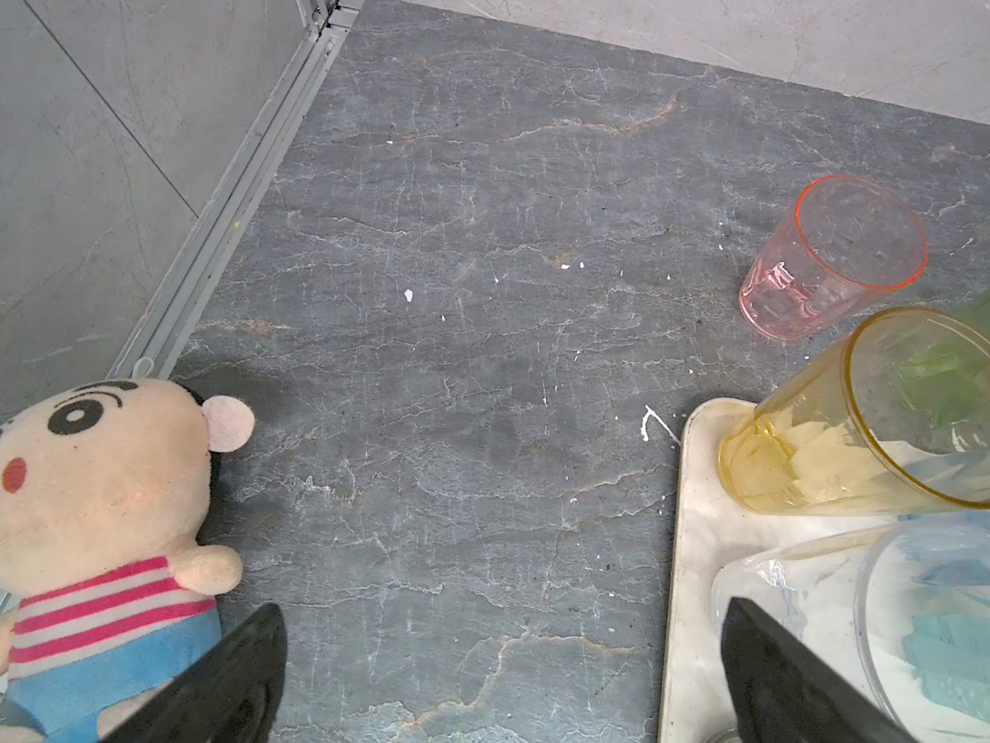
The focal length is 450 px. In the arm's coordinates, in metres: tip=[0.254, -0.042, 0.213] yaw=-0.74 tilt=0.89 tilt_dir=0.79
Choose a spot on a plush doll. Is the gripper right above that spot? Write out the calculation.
Plush doll: pixel (76, 496)
Spot straight below the gripper: (489, 609)
Error right in the image: about -0.196 m
Error up in the image: about 0.047 m
Image right, in the arm's axes = (cos(yaw), sin(yaw)) = (cos(-0.74), sin(-0.74)) = (0.738, -0.674)
Image up, in the arm's axes = (-sin(yaw), cos(yaw)) = (0.674, 0.738)
Move = error right * image right + error up * image up = -0.196 * (0.738, -0.674) + 0.047 * (0.674, 0.738) = (-0.113, 0.167) m
New position = tip + move = (0.254, -0.042) + (-0.113, 0.167) = (0.141, 0.125) m
Distance to move = sqrt((-0.113)^2 + 0.167^2) = 0.202 m
Lined up (within 0.02 m)? 0.202 >= 0.02, so no
